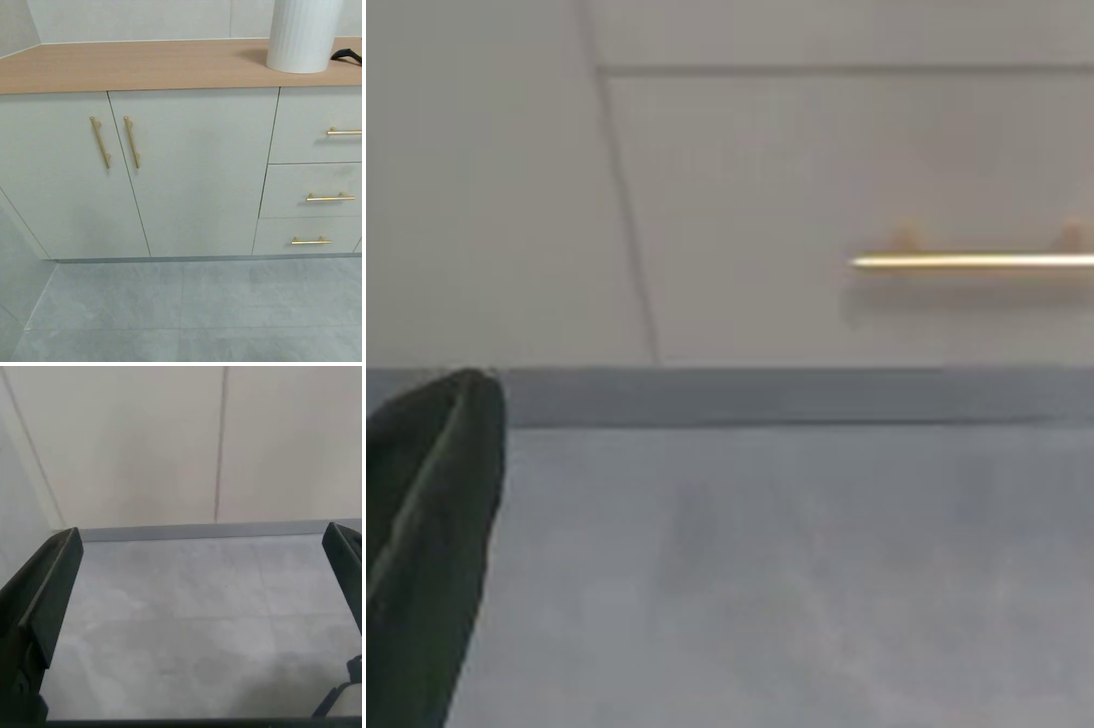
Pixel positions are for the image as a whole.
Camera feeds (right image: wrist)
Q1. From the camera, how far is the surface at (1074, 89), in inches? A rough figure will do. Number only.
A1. 30

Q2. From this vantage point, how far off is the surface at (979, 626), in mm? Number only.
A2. 841

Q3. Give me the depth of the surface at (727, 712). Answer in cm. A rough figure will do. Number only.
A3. 82

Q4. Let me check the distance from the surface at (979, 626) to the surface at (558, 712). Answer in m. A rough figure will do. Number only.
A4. 0.25

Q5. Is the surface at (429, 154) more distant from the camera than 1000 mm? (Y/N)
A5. N.

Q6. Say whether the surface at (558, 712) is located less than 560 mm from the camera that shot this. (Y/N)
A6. N.

